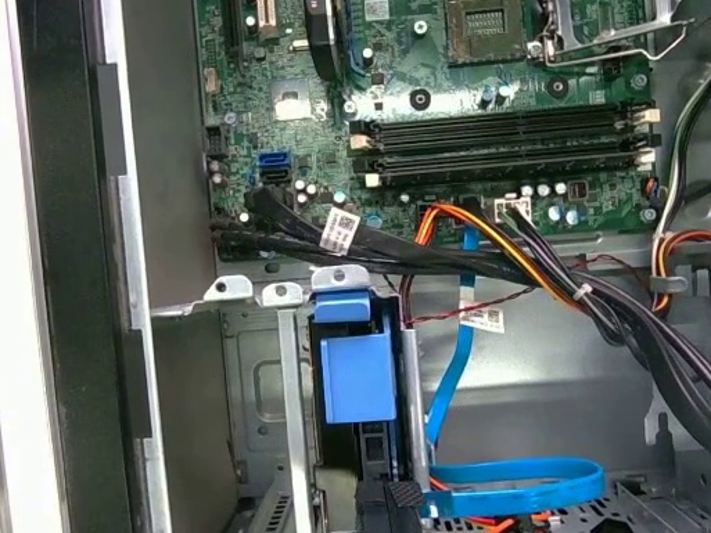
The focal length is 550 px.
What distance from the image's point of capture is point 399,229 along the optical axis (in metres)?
0.303

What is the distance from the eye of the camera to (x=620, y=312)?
0.244 meters

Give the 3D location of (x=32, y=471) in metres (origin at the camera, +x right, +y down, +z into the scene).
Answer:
(-0.201, 0.127, 0.330)

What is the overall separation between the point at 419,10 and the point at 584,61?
93mm

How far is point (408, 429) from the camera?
0.175m

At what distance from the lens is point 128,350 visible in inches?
6.12

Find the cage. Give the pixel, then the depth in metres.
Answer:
[257, 414], 0.319 metres

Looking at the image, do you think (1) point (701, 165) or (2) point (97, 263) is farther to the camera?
(1) point (701, 165)

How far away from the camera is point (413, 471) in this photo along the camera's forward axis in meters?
0.175

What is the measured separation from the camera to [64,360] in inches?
5.95

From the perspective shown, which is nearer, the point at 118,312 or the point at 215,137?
the point at 118,312

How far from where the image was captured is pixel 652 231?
11.99 inches

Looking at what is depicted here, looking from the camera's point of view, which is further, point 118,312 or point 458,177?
point 458,177

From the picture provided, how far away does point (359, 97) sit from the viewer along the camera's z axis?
0.308 meters

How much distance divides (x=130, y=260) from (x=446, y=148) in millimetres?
192

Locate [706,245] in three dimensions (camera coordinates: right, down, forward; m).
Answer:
(0.165, -0.010, 0.258)

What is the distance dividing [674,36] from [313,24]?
0.614 ft

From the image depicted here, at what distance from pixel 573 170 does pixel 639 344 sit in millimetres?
107

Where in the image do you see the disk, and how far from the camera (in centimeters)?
(362,371), 16.5 centimeters

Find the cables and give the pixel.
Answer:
[521,476]
